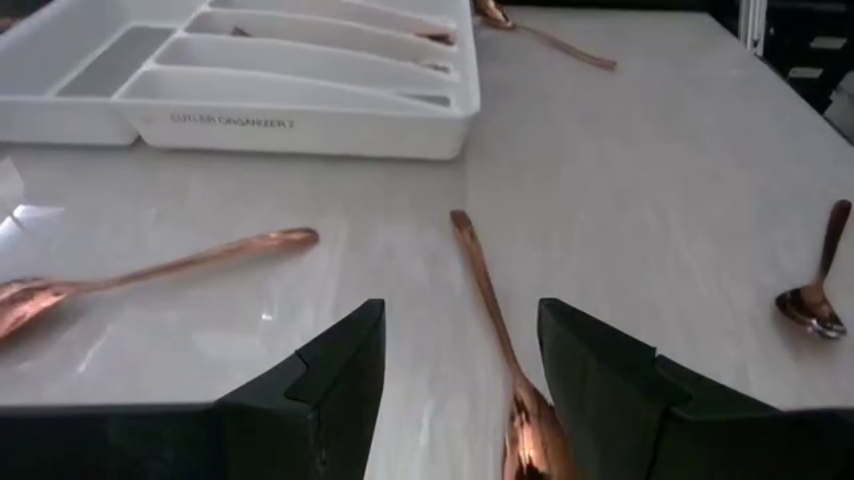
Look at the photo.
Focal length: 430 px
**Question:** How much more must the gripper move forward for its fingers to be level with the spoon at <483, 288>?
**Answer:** 5.5 inches

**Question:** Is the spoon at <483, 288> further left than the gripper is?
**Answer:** No

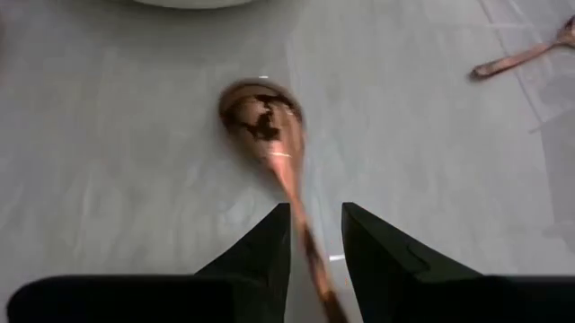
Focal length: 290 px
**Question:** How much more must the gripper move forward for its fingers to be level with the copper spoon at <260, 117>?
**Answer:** 2.1 inches

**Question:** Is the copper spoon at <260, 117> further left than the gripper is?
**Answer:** Yes

